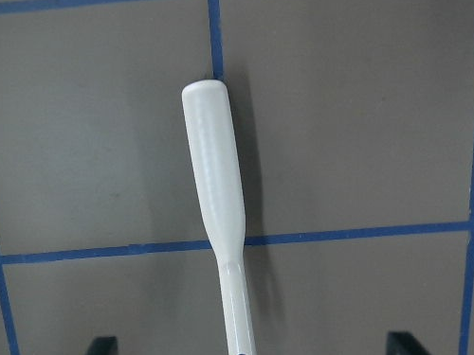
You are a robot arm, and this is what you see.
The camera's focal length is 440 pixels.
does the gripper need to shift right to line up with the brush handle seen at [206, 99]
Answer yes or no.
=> No
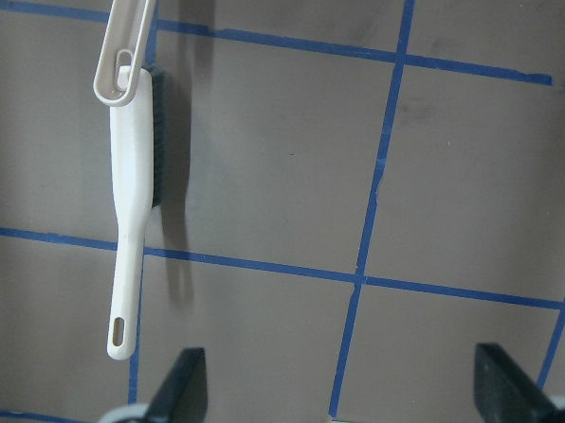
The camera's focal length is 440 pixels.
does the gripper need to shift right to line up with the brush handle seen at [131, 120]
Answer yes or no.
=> No
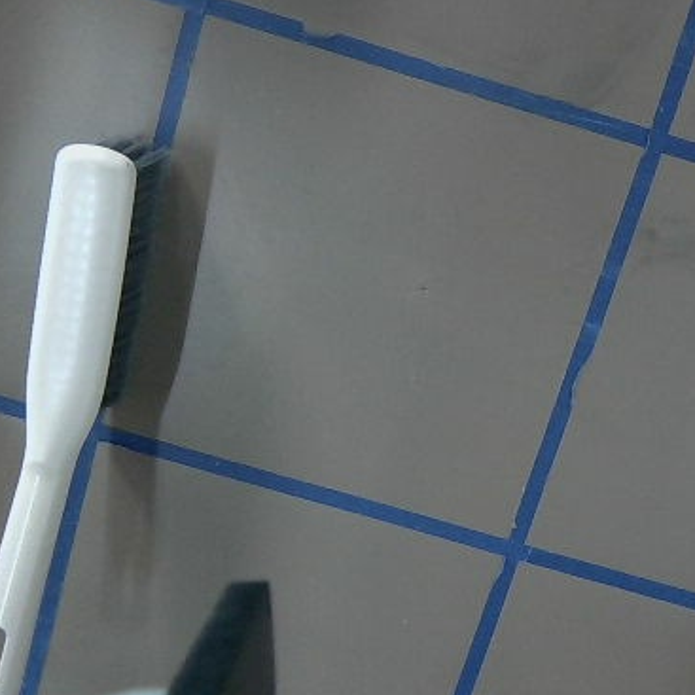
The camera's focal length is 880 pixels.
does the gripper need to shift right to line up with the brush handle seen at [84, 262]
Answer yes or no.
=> No
